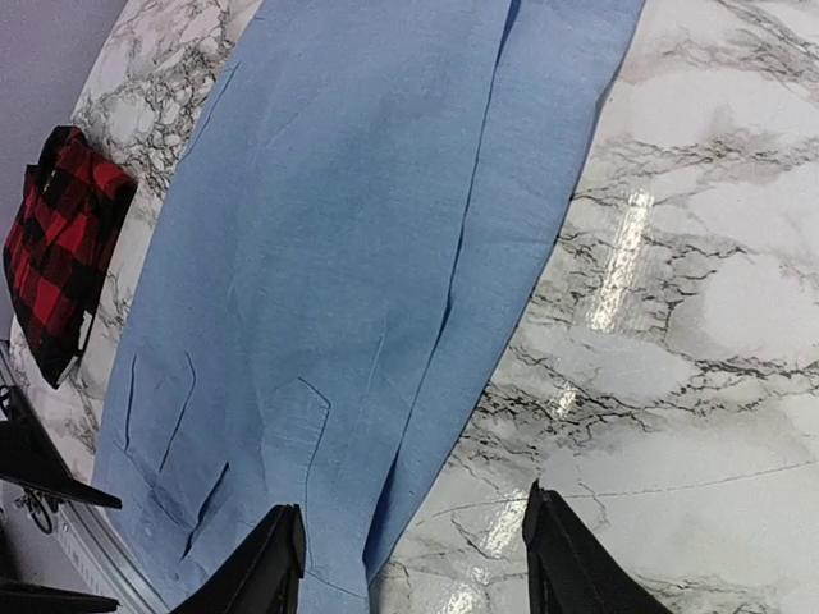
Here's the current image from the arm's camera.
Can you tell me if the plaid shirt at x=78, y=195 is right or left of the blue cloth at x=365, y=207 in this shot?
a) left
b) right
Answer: a)
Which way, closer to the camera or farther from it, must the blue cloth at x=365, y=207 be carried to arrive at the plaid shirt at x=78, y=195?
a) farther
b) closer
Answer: a)
